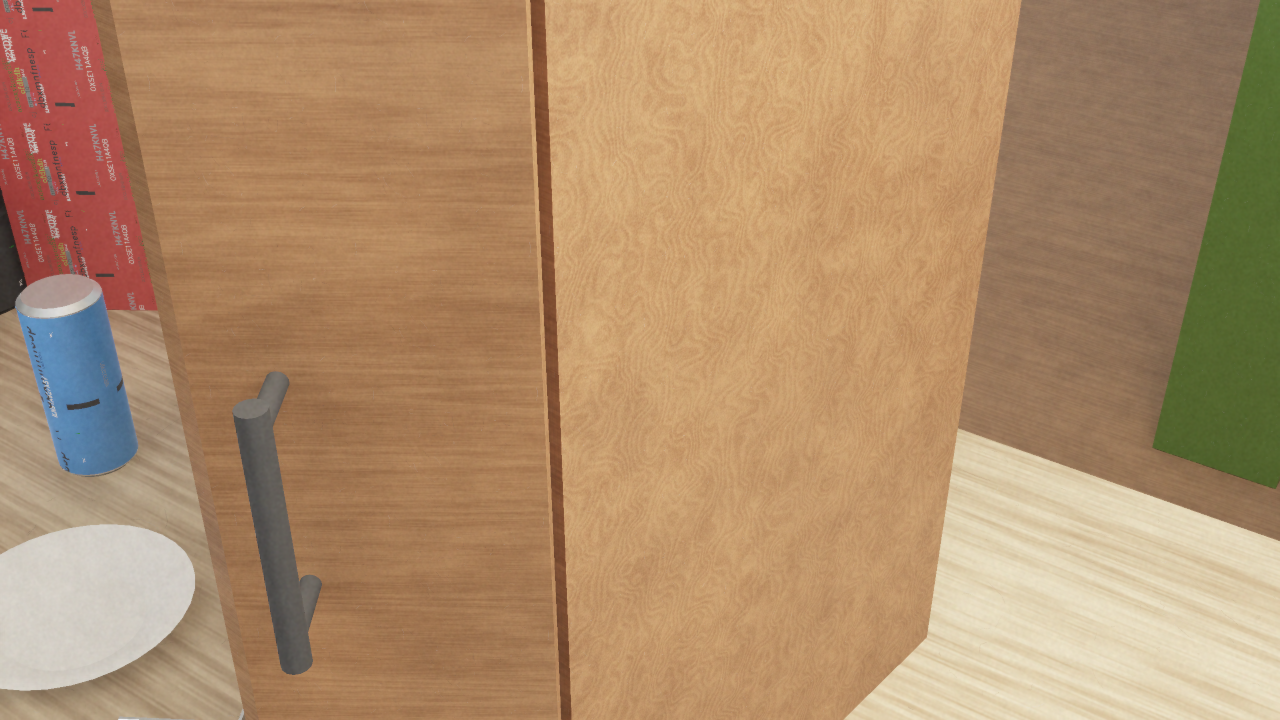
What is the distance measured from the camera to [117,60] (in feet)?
1.840

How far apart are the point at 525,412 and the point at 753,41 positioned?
0.492 feet

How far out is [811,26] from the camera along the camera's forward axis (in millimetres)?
512

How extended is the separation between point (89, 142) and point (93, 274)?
117 mm

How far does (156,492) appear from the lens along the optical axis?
957 mm

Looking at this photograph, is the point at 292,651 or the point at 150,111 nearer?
the point at 150,111

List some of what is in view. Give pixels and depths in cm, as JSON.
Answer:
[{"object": "can", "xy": [78, 374], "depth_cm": 92.4}]

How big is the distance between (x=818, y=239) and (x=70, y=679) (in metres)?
0.499

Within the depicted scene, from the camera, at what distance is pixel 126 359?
1.097 metres

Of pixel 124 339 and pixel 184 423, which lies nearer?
pixel 184 423

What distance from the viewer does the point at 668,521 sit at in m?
0.563

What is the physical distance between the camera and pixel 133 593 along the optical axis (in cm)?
86.7

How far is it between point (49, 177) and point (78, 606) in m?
0.394

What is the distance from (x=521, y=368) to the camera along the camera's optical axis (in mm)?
458

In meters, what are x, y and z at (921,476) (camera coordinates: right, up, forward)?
(0.148, -0.061, 0.744)

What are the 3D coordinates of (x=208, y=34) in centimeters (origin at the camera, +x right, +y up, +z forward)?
(-12.1, 9.2, 39.9)

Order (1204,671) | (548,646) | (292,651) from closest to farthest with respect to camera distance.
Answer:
1. (292,651)
2. (548,646)
3. (1204,671)

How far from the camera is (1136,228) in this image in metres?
3.130
